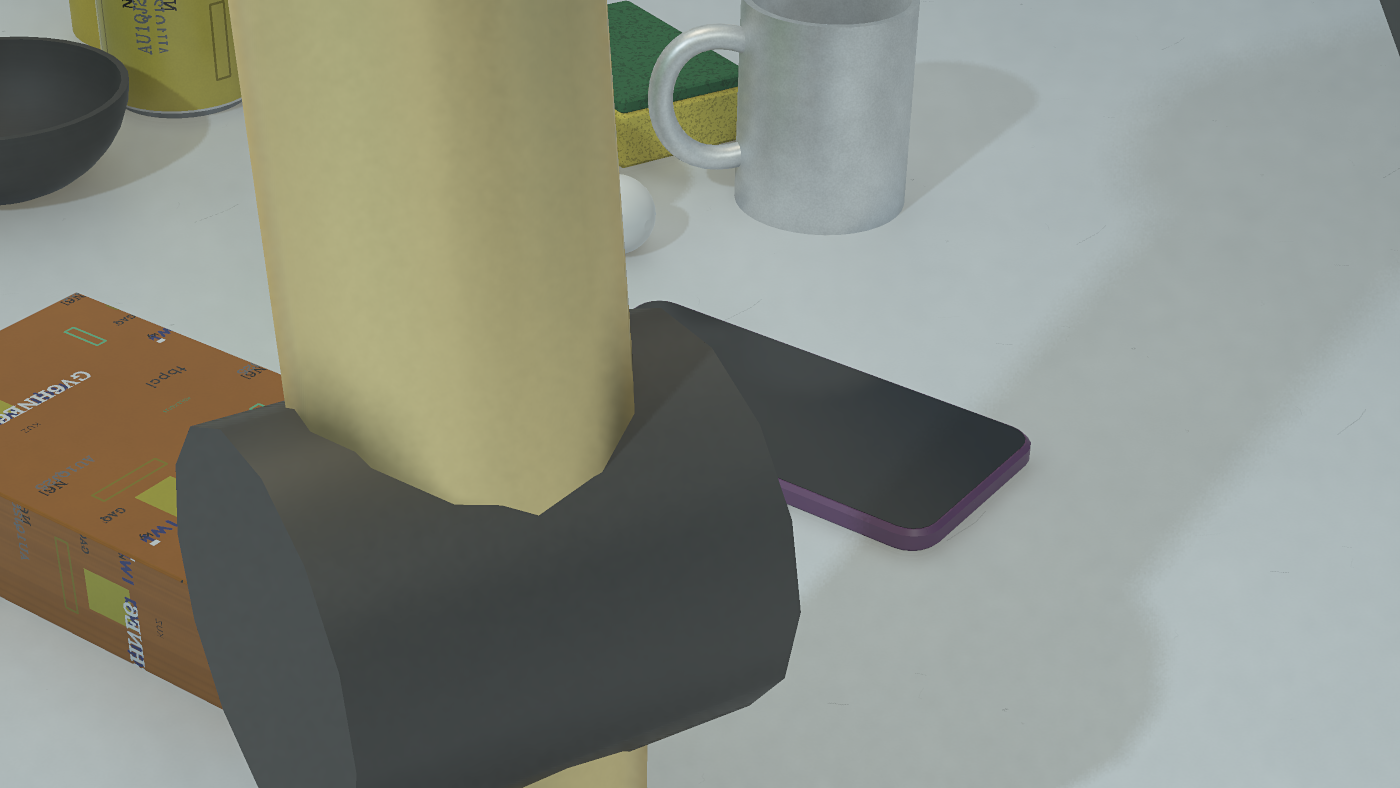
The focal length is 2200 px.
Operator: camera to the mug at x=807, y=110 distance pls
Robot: Somewhere near 83.9cm.
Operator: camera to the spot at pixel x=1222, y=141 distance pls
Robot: Somewhere near 95.2cm.
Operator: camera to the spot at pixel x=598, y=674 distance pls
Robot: Somewhere near 41.2cm.
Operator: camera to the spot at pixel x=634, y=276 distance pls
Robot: Somewhere near 83.2cm.
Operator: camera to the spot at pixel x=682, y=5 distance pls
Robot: Somewhere near 107.8cm.
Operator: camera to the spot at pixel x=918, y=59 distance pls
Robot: Somewhere near 102.5cm.
